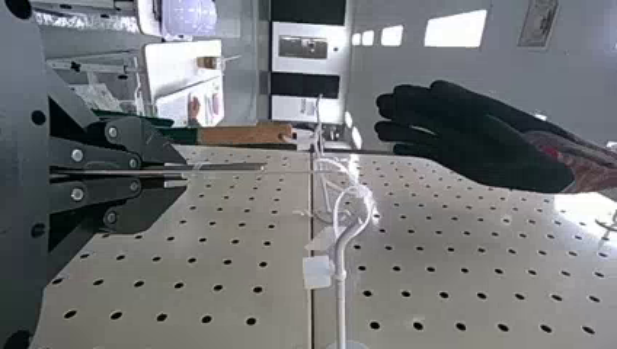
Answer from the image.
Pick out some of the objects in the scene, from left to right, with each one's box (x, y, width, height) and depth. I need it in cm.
1. white table: [32, 147, 585, 202], 27.5 cm
2. white table: [144, 39, 79, 61], 155.3 cm
3. black glove: [375, 81, 198, 112], 27.0 cm

